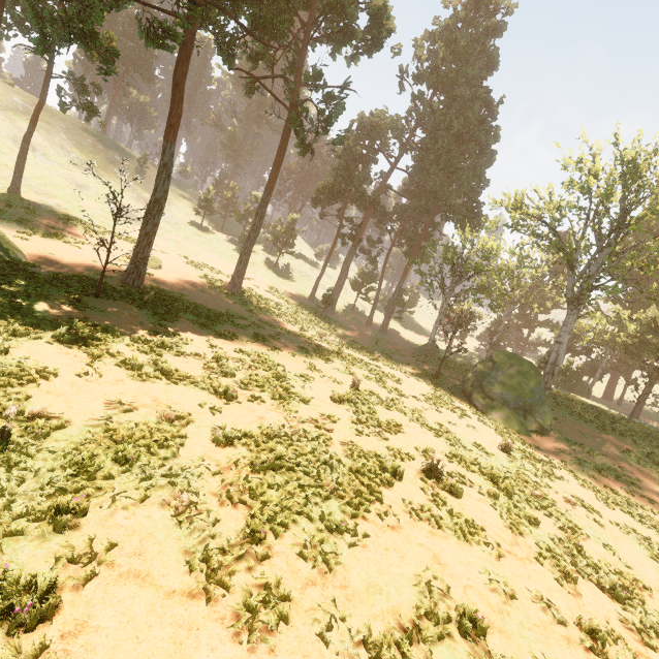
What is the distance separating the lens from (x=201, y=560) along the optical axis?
536cm

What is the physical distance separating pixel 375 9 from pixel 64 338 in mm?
26378

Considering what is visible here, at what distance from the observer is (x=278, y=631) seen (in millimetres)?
4805

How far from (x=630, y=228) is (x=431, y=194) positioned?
18.3 meters

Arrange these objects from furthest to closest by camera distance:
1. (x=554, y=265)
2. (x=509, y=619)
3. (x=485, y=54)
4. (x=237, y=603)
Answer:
(x=554, y=265)
(x=485, y=54)
(x=509, y=619)
(x=237, y=603)

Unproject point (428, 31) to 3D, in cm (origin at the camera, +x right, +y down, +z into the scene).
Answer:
(1144, -3454, 3837)

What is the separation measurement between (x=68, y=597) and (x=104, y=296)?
1481 cm

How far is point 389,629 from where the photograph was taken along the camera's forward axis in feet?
18.0

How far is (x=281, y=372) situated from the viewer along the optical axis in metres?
14.7

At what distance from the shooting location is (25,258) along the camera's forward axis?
18237 millimetres

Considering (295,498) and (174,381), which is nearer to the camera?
(295,498)

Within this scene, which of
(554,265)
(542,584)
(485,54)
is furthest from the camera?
(554,265)

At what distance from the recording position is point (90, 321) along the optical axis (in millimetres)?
12524

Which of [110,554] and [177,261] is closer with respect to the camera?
[110,554]

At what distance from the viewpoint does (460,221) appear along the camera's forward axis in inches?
1498

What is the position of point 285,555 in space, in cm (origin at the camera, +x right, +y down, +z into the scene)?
(-81, 415, 607)

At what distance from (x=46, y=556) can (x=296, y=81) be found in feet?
101

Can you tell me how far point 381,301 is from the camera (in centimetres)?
6500

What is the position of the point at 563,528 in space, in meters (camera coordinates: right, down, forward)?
(8.01, 6.82, 11.32)

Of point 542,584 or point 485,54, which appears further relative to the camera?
point 485,54

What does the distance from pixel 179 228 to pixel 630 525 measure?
51.4 metres

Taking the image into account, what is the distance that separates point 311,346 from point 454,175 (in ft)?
88.0

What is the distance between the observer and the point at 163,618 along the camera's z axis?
443cm
